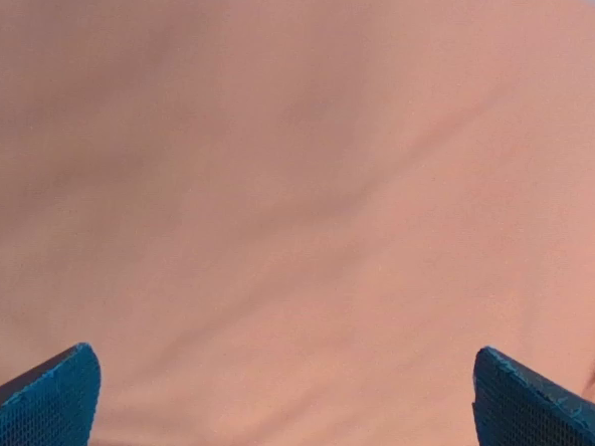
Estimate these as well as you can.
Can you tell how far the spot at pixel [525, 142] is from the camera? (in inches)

It's roughly 11.6 in from the lens.

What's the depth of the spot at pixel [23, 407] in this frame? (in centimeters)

That's 10.4 cm.

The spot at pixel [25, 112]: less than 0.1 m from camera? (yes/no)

no

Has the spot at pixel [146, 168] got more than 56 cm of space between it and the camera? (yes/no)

no

